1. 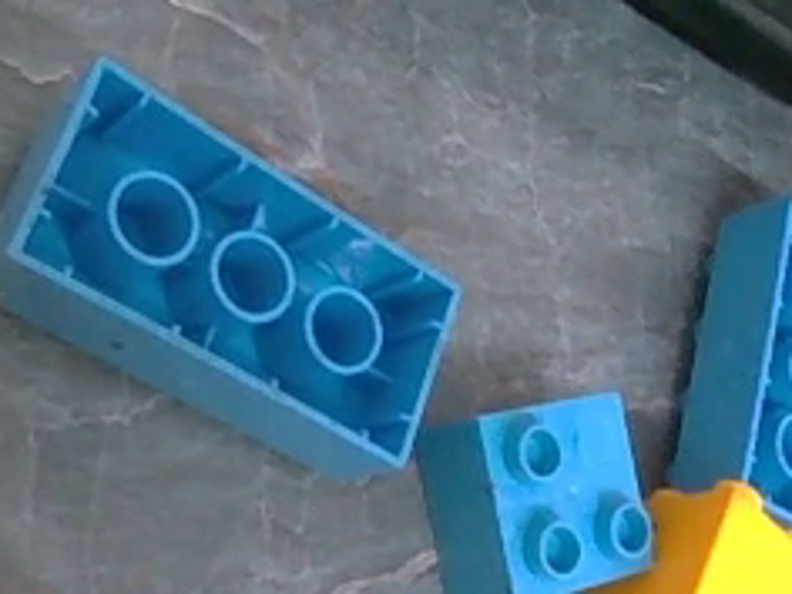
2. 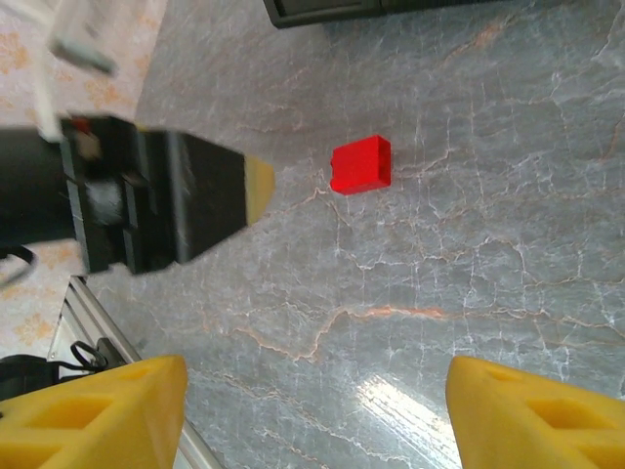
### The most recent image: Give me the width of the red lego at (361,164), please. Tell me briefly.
The red lego at (361,164) has a width of 1.7 in.

